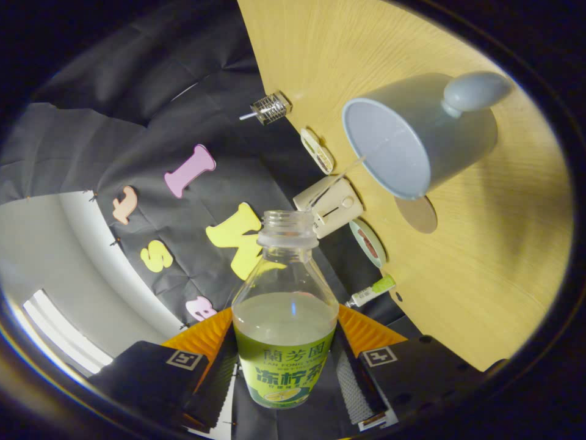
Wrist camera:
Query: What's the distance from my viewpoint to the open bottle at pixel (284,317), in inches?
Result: Approximately 3.3 inches.
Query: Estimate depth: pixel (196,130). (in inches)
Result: It's roughly 28.5 inches from the lens.
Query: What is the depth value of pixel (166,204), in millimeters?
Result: I'd estimate 854 millimeters.
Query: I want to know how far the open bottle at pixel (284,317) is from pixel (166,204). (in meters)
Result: That's roughly 1.010 meters.
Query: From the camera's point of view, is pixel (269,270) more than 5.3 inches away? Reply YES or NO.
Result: NO
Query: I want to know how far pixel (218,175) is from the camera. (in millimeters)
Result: Its depth is about 792 millimeters.
